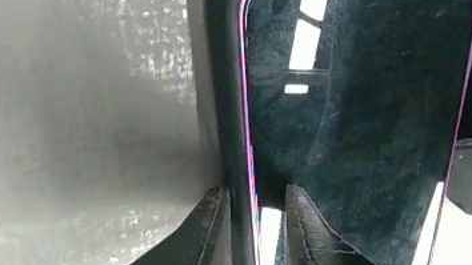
the phone at (343,27) horizontal side vs hand: right
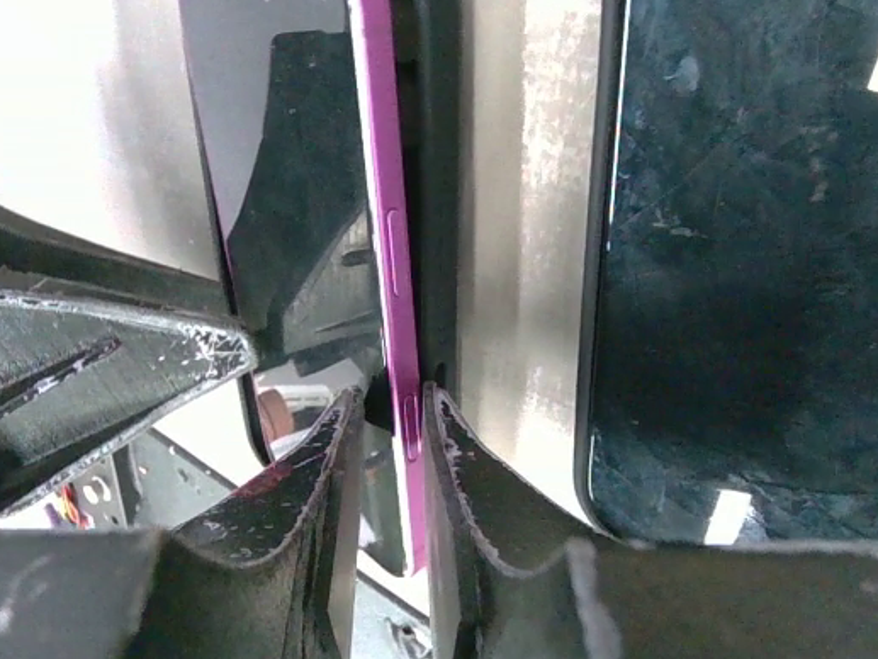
the purple phone horizontal side vs hand: left
